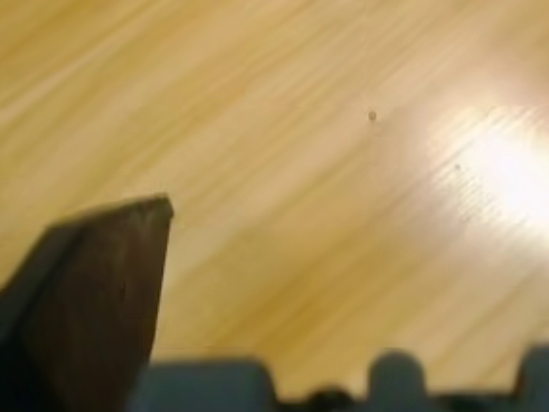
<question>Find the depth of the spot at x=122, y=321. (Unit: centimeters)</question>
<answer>Roughly 10.4 cm</answer>
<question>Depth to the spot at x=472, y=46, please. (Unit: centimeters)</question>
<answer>Roughly 24.0 cm</answer>
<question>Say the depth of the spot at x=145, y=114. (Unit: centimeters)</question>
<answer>Roughly 23.9 cm</answer>
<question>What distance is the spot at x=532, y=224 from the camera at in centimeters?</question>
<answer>Roughly 23.6 cm</answer>
